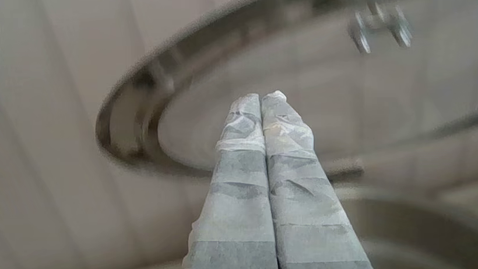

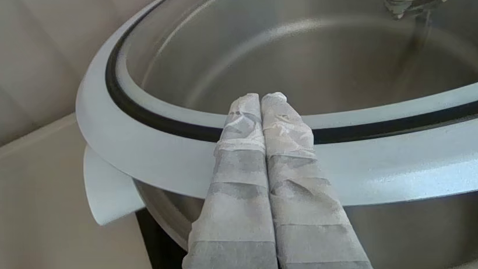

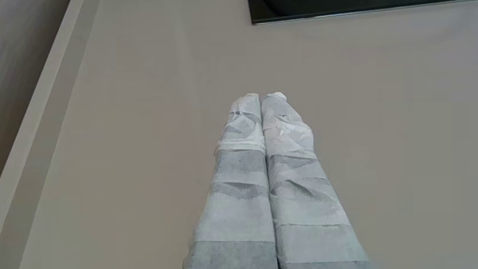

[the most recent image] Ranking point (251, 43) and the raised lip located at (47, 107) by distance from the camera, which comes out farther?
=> Point (251, 43) is farther.
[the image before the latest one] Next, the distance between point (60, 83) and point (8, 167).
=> Around 11.5 cm.
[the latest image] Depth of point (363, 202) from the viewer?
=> Around 26.6 cm.
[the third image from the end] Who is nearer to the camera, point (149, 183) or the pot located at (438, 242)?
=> That would be the pot located at (438, 242).
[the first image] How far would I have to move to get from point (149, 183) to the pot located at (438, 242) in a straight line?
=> 30.5 cm
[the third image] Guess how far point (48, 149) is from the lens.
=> Looks like 31.0 cm.
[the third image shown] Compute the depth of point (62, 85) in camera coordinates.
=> Its depth is about 34.4 cm.
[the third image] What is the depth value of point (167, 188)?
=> I'd estimate 28.5 cm.
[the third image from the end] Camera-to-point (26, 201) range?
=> Roughly 41.4 cm from the viewpoint.
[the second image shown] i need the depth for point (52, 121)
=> 44.9 cm or so.
